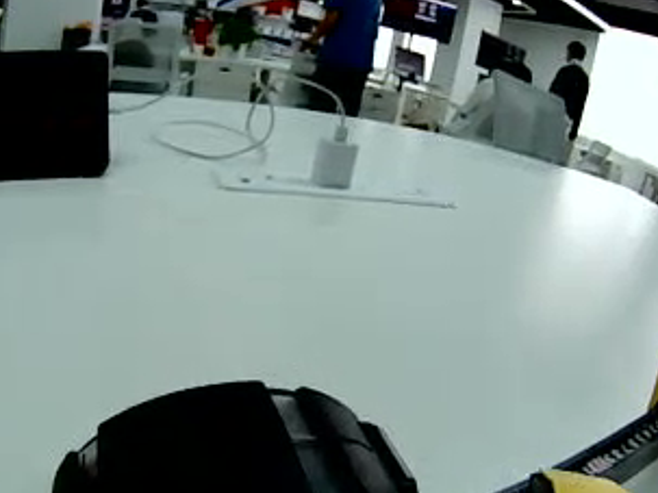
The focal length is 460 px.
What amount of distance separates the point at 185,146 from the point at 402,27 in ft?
12.32

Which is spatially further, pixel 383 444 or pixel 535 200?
pixel 535 200

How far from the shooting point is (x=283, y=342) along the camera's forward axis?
0.24 meters

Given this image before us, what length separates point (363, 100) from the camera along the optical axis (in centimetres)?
347.3

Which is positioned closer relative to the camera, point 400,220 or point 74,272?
point 74,272

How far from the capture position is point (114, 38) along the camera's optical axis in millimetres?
2502

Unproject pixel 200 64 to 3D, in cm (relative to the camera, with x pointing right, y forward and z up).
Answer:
(-87.5, 297.8, 128.8)

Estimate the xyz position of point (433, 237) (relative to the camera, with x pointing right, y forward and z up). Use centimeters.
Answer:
(10.1, 44.2, 0.9)

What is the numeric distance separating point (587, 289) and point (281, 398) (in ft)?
1.41

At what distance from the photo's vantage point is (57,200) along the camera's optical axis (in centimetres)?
33.3

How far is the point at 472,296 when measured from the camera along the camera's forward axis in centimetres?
34.4

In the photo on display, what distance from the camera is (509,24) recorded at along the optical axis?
668.6 cm

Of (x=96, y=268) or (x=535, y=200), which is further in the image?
(x=535, y=200)

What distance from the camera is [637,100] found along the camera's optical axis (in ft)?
16.34

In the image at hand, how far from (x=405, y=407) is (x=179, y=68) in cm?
324.6

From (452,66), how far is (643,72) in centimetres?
283.6

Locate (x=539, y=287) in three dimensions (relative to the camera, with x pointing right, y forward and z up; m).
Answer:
(0.193, 0.391, -0.036)

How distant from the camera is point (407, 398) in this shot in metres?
0.22

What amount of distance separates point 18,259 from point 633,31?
278.59 inches

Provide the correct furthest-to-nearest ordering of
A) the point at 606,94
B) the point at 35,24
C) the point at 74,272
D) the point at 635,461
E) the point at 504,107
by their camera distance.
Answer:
the point at 606,94 → the point at 35,24 → the point at 504,107 → the point at 74,272 → the point at 635,461

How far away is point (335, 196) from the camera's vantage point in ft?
1.59

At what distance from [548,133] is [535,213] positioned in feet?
3.96

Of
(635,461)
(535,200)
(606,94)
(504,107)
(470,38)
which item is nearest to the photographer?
(635,461)
